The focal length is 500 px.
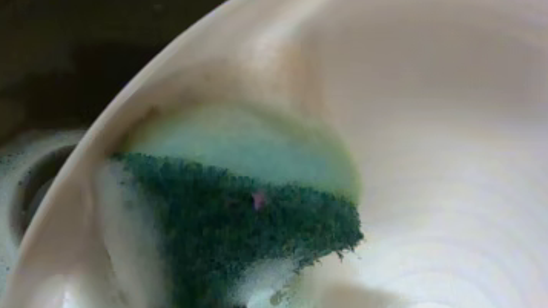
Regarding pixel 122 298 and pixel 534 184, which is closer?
pixel 122 298

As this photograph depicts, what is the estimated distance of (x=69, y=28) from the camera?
94mm

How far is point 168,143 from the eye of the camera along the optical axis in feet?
0.307

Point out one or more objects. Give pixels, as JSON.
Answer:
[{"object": "green sponge", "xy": [226, 218]}]

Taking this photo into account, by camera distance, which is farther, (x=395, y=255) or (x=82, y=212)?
(x=395, y=255)

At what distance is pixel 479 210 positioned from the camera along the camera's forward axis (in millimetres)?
122

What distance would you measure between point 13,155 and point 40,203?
0.011 m

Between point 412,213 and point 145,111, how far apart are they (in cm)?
6.3

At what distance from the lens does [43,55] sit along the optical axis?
0.093 m

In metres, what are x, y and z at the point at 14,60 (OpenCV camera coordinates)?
(-0.051, -0.018, 0.092)

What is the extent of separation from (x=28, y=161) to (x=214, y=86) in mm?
40

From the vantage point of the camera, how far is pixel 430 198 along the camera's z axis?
11.8cm

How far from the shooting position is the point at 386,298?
4.63 inches

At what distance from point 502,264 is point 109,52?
10.1cm

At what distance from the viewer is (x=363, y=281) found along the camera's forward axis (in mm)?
115

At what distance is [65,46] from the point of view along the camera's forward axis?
0.094m

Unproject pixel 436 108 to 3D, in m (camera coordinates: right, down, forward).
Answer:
(0.035, -0.010, 0.115)
